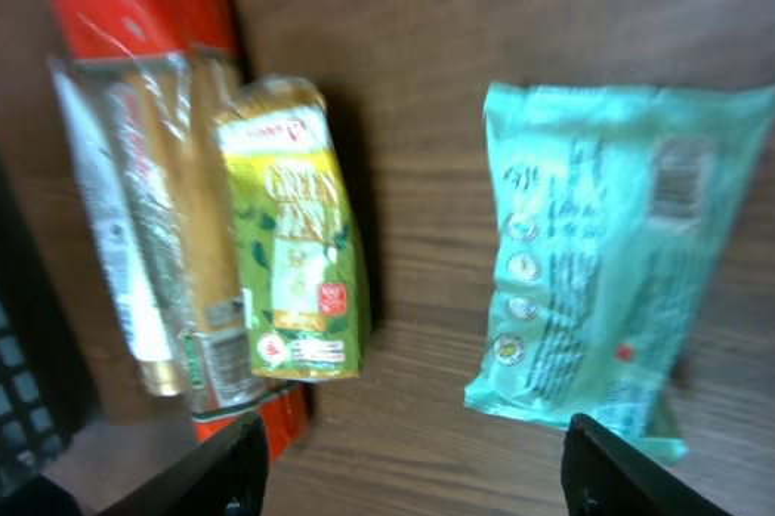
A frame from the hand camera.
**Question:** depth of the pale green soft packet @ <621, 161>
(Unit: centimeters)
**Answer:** 15.0 centimeters

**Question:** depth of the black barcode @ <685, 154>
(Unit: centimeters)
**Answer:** 14.3 centimeters

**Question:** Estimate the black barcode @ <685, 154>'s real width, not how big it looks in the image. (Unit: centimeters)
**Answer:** 1.4 centimeters

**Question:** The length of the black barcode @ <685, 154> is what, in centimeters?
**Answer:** 2.5 centimeters

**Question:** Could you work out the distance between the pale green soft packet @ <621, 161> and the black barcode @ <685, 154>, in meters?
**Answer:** 0.018 meters

